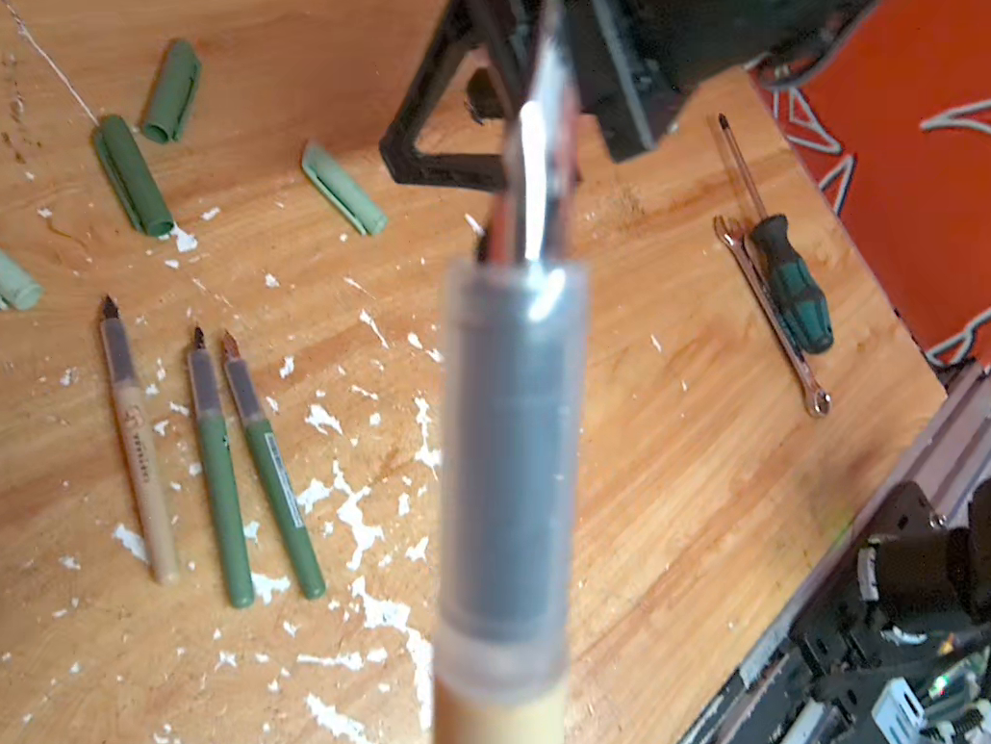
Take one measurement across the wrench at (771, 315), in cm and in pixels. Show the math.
Real size ~ 16.9 cm
Endpoints: (718, 215), (825, 415)
Apparent size = sqrt((825 - 718)**2 + (415 - 215)**2) = 227 px
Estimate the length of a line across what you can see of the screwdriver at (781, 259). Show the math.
Real size ~ 20.8 cm
Endpoints: (718, 116), (822, 351)
Apparent size = sqrt((822 - 718)**2 + (351 - 116)**2) = 257 px
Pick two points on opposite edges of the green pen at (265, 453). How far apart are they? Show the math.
Real size ~ 12.5 cm
Endpoints: (225, 333), (315, 598)
Apparent size = sqrt((315 - 225)**2 + (598 - 333)**2) = 280 px
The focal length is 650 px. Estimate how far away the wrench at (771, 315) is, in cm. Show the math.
Distance from the camera = focal length * real size / apparent size = 650 * 16.9 / 227 = 48.4 cm
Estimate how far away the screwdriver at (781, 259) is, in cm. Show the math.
Distance from the camera = focal length * real size / apparent size = 650 * 20.8 / 257 = 52.6 cm
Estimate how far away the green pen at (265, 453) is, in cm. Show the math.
Distance from the camera = focal length * real size / apparent size = 650 * 12.5 / 280 = 29.0 cm
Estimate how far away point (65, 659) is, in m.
0.25
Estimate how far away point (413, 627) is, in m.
0.31
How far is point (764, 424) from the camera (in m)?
0.47
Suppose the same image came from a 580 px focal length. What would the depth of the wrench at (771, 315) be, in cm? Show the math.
Distance from the camera = focal length * real size / apparent size = 580 * 16.9 / 227 = 43.2 cm
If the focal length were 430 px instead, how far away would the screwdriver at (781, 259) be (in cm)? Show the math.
Distance from the camera = focal length * real size / apparent size = 430 * 20.8 / 257 = 34.8 cm
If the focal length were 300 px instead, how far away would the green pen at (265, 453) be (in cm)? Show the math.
Distance from the camera = focal length * real size / apparent size = 300 * 12.5 / 280 = 13.4 cm
